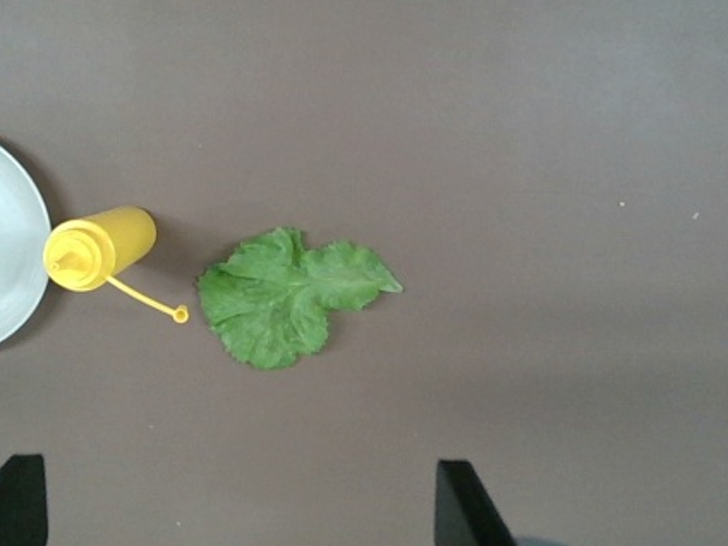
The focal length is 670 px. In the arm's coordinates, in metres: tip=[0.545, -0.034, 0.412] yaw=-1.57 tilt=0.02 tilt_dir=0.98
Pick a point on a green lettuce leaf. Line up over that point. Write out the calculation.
Green lettuce leaf: pixel (287, 297)
Where the gripper would land: (282, 255)
Offset right in the picture ≈ 0.005 m
Offset up in the picture ≈ -0.037 m
Picture right, in the arm's axes = (cos(yaw), sin(yaw)) = (cos(-1.57), sin(-1.57)) = (0.001, -1.000)
Picture up, in the arm's axes = (-sin(yaw), cos(yaw)) = (1.000, 0.001)
Move = offset right × picture right + offset up × picture up = 0.005 × (0.001, -1.000) + (-0.037) × (1.000, 0.001) = (-0.037, -0.005) m
Goal = tip + move = (0.545, -0.034) + (-0.037, -0.005) = (0.508, -0.039) m
Length of the move = √((-0.037)² + (-0.005)²) = 0.037 m
Lined up before the move (within 0.02 m)? 0.037 ≥ 0.02, so no
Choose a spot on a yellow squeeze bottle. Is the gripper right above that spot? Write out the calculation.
Yellow squeeze bottle: pixel (98, 249)
Where the gripper would land: (282, 255)
Offset right in the picture ≈ -0.113 m
Offset up in the picture ≈ 0.023 m
Picture right, in the arm's axes = (cos(yaw), sin(yaw)) = (cos(-1.57), sin(-1.57)) = (0.001, -1.000)
Picture up, in the arm's axes = (-sin(yaw), cos(yaw)) = (1.000, 0.001)
Move = offset right × picture right + offset up × picture up = -0.113 × (0.001, -1.000) + 0.023 × (1.000, 0.001) = (0.023, 0.113) m
Goal = tip + move = (0.545, -0.034) + (0.023, 0.113) = (0.568, 0.079) m
Length of the move = √(0.023² + 0.113²) = 0.115 m
Lined up (within 0.02 m)? 0.115 ≥ 0.02, so no
